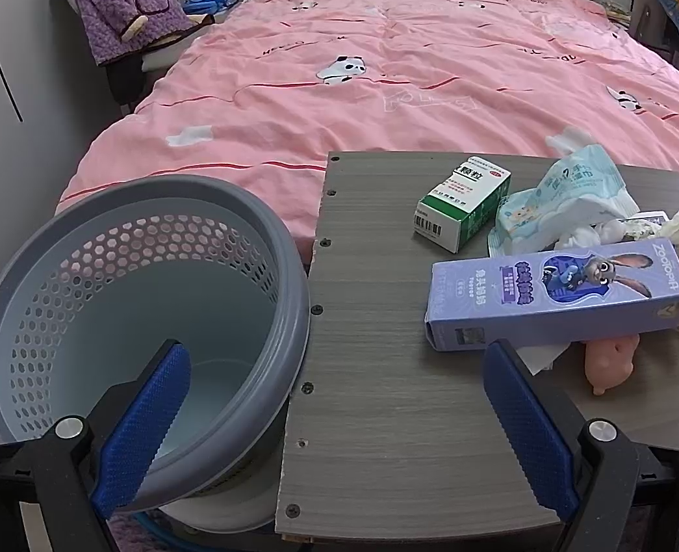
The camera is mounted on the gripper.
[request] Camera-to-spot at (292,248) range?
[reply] approximately 0.254 m
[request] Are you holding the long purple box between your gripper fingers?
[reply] No, it's lying on the table.
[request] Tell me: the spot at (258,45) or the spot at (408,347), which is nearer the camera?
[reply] the spot at (408,347)
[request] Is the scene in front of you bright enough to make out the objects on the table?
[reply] Yes, the lighting is even and the objects on the table are clearly visible.
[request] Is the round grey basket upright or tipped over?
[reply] Upright
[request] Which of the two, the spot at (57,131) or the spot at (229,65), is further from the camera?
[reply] the spot at (57,131)
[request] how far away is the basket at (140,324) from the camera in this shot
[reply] approximately 0.390 m
